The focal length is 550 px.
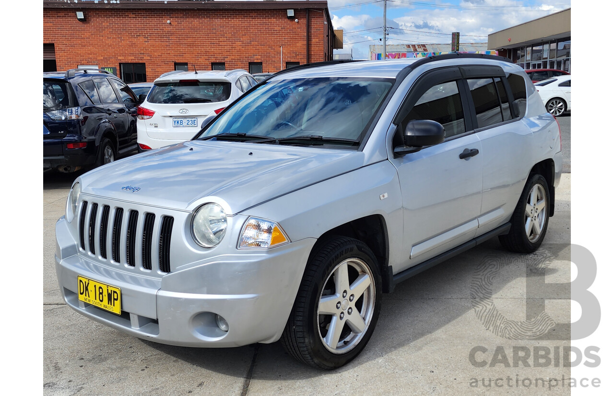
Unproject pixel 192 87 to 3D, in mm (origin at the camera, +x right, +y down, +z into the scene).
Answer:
(-1879, -1820, 8969)

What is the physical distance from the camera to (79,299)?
3.15m

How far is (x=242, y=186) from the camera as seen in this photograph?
2.87 meters

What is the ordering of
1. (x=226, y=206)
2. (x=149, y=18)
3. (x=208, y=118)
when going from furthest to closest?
(x=149, y=18)
(x=208, y=118)
(x=226, y=206)

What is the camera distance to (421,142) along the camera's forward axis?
3.44 meters

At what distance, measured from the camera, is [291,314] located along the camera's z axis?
2.92m

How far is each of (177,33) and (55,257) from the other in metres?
23.2

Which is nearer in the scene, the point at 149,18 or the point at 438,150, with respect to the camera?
the point at 438,150

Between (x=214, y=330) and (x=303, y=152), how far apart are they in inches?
48.6

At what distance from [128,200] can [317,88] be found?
1736 mm

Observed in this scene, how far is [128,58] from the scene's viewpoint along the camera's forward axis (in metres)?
25.2

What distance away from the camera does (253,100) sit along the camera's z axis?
4.47 metres

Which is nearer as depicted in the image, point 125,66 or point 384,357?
point 384,357

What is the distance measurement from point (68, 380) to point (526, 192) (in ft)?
12.9

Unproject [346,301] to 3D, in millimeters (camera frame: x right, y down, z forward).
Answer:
(231, 601, 3184)

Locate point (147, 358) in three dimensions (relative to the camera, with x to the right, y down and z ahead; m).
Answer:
(-0.99, 0.99, 3.38)

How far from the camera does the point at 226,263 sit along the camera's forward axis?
2.66 m

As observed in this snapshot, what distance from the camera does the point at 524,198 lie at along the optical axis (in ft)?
16.0

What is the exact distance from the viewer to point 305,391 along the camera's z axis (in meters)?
2.99

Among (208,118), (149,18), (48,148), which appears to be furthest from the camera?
(149,18)

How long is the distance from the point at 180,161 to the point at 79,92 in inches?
242

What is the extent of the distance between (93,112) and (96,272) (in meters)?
6.67

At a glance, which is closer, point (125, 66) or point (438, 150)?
point (438, 150)
